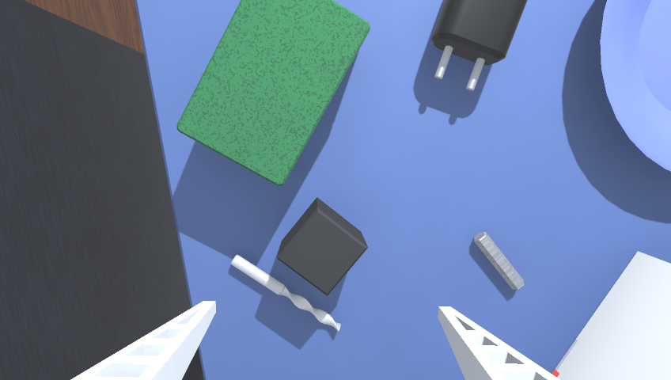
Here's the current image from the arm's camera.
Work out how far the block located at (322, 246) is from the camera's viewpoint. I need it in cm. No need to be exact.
20 centimetres
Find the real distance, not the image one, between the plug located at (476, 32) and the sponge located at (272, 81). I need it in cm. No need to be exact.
11 centimetres
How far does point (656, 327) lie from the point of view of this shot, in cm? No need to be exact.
21 centimetres
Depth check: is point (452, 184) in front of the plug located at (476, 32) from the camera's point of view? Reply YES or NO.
NO
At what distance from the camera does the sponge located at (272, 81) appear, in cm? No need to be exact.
18 centimetres
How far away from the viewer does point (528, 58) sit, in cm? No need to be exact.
22 centimetres
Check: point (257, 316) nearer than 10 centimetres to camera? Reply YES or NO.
NO
